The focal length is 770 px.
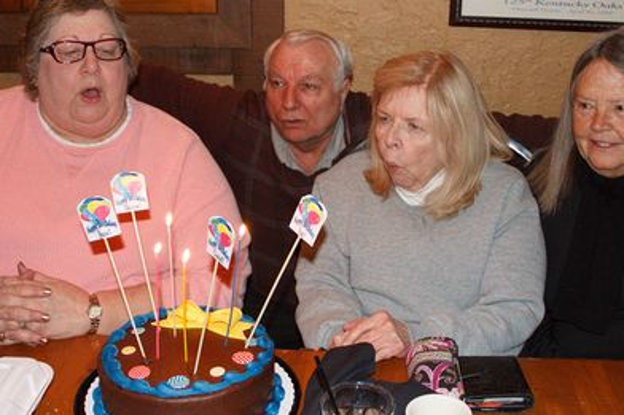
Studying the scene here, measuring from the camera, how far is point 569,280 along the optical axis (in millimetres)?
2072

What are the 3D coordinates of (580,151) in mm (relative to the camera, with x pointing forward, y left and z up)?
(2073, -732, 152)

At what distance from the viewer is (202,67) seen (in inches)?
119

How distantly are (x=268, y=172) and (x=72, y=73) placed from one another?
2.48 feet

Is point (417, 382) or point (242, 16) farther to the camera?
point (242, 16)

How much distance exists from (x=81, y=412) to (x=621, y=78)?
1.51 metres

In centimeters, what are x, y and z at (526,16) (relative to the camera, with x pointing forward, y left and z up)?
(281, -80, 71)

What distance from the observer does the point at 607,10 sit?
2773 millimetres

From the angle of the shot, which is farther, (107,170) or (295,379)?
(107,170)

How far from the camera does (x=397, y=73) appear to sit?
1978 millimetres

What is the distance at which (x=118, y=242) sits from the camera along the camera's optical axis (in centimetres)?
200

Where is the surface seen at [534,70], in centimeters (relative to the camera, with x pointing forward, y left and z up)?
(290, -85, 52)

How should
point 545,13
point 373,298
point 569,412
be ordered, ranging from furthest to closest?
point 545,13
point 373,298
point 569,412

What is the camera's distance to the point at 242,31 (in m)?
2.93

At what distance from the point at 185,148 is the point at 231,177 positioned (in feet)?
1.62

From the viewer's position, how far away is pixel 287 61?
2.43 m

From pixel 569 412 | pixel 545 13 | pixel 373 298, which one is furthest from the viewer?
pixel 545 13

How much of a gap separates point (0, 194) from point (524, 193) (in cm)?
137

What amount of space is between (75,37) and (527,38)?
1675 millimetres

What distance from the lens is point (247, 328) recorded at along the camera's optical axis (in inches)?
60.8

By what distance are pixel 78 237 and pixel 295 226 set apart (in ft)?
2.35

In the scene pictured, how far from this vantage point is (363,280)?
2026 millimetres

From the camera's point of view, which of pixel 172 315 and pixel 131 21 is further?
pixel 131 21
